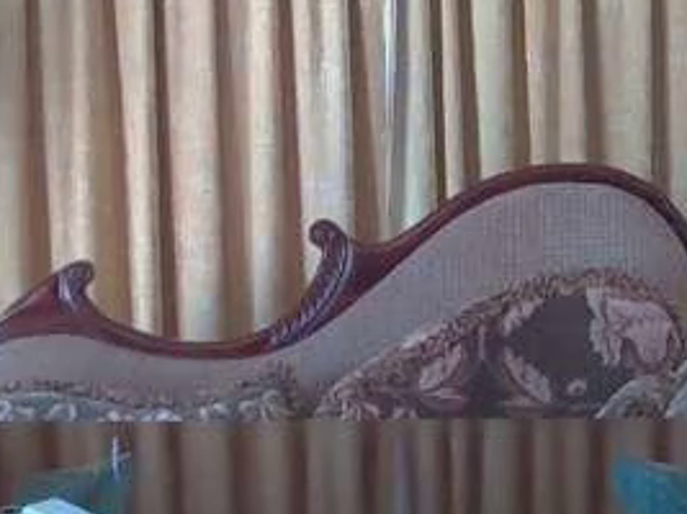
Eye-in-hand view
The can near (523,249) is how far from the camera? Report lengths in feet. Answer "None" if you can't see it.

None

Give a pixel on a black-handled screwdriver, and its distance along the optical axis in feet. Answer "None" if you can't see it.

None

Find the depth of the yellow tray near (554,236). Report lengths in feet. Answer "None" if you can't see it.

None

